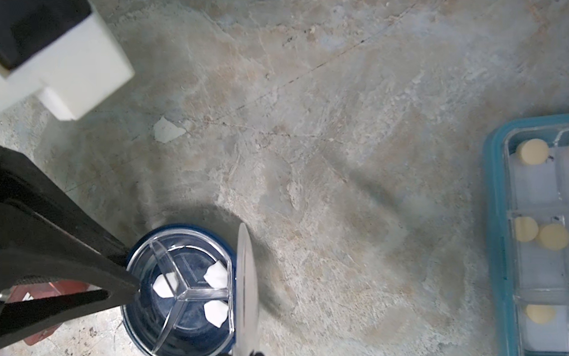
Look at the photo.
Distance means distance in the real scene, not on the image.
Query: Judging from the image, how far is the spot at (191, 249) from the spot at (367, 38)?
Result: 0.146 m
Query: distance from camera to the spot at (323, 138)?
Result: 0.177 m
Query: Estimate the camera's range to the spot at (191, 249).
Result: 0.165 m
